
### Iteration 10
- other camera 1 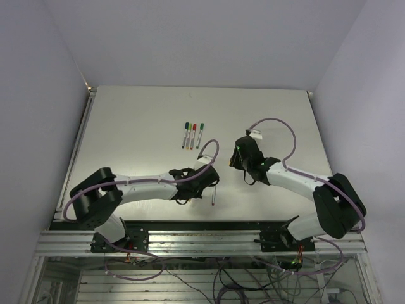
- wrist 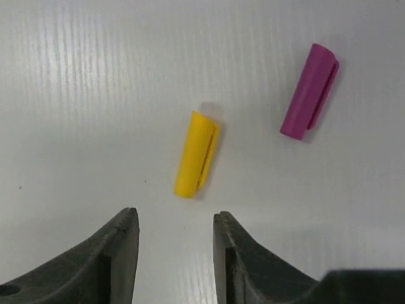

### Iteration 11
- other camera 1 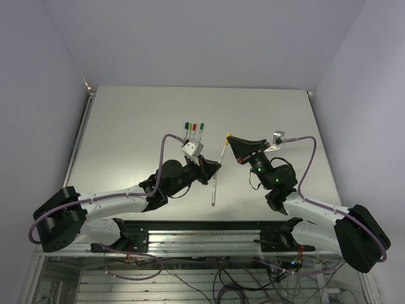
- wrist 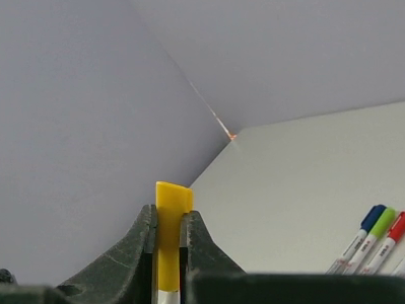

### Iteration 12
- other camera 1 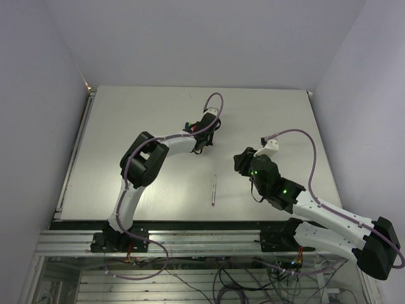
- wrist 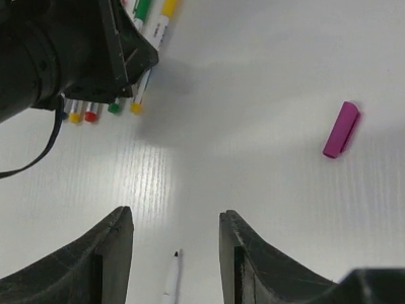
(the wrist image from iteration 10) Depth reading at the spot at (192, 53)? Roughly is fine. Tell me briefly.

Roughly 8 inches.

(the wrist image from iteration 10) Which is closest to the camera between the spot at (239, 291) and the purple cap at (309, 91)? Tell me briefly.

The spot at (239, 291) is nearer the lens.

